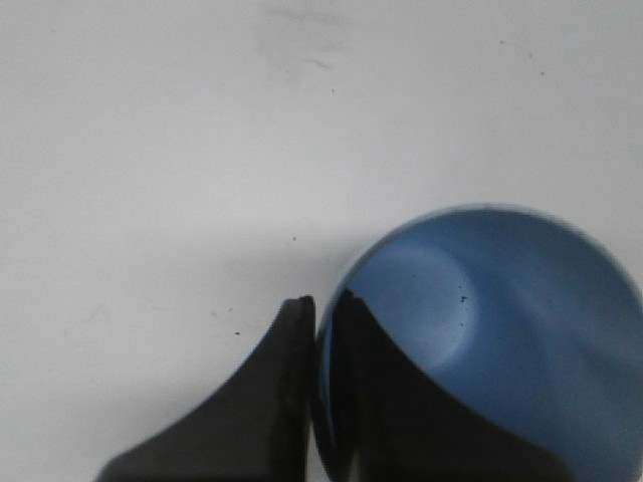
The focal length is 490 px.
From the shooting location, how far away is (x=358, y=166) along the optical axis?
20.2cm

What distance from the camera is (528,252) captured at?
0.17 meters

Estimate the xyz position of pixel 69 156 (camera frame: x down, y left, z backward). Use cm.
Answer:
(-2.5, 10.0, -19.7)

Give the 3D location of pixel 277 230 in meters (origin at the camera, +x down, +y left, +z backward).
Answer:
(0.005, 0.018, -0.197)

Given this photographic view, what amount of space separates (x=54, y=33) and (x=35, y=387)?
0.459 ft

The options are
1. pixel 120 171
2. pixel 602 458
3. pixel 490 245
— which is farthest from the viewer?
pixel 120 171

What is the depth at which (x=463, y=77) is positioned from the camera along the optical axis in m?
0.21

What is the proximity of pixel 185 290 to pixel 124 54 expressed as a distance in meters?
0.10

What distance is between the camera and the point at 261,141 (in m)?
0.20

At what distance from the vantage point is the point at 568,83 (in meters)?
0.21

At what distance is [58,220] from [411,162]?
5.59 inches

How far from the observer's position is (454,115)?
0.678 ft

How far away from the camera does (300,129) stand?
20.3 cm

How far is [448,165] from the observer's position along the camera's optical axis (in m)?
0.20

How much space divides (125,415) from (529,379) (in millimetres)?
144

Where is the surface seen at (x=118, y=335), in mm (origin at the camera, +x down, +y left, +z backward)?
(45, 78, -189)

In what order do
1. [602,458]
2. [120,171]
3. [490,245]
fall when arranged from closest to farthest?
[602,458]
[490,245]
[120,171]

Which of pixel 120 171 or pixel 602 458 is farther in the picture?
pixel 120 171

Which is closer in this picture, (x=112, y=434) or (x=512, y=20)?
(x=112, y=434)

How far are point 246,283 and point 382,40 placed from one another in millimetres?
116

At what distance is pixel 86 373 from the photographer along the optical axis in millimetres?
187

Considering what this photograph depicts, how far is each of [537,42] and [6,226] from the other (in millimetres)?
229
